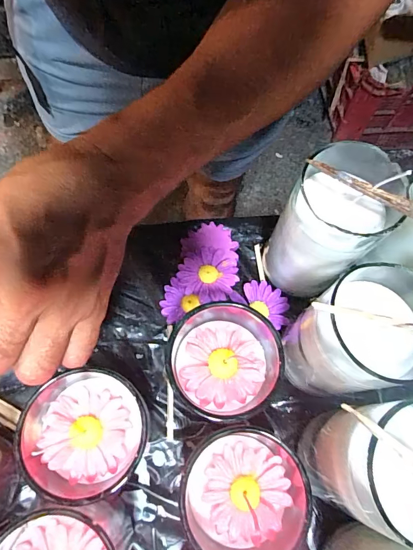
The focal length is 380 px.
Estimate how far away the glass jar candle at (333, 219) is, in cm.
27.9
